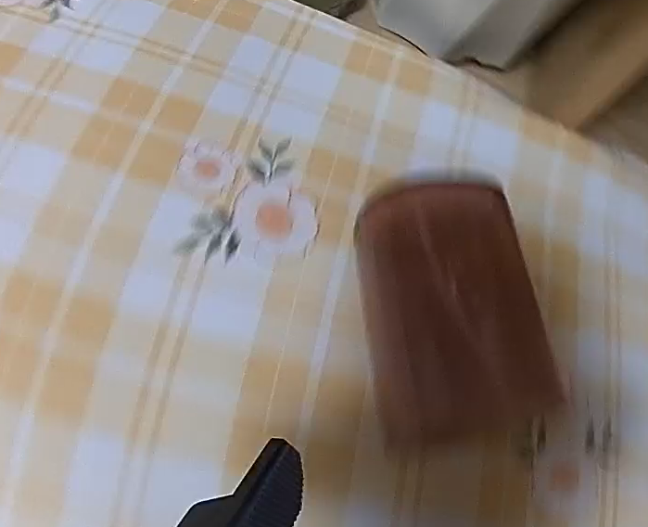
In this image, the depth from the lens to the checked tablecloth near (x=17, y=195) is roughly 22.2 centimeters.
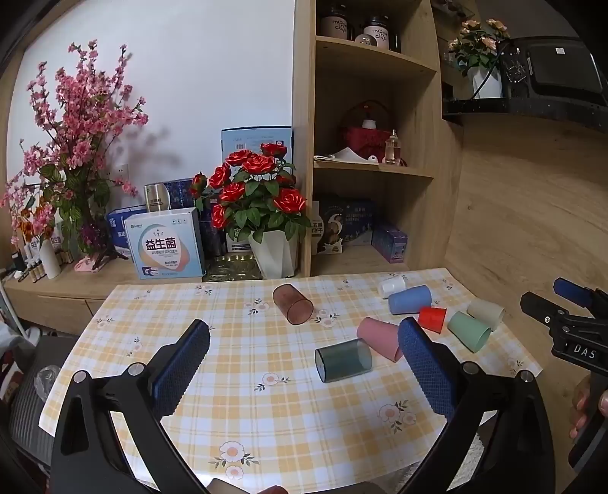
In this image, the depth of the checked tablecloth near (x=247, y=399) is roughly 34.6 centimeters.
